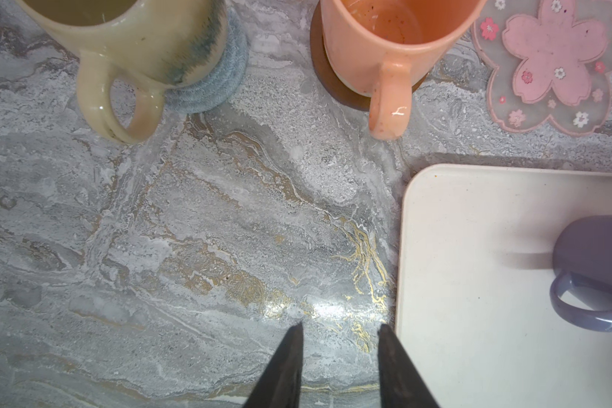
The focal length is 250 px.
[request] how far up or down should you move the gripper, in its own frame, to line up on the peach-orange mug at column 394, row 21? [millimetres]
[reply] up 115 millimetres
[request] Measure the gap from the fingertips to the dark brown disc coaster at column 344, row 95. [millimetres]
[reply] 181 millimetres
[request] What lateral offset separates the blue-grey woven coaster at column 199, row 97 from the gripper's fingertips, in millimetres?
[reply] left 119 millimetres
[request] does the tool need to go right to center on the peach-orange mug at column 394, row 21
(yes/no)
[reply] yes
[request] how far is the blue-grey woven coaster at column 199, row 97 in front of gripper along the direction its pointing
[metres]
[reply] 0.167 metres
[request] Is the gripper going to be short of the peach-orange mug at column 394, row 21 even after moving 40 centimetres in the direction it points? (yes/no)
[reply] no
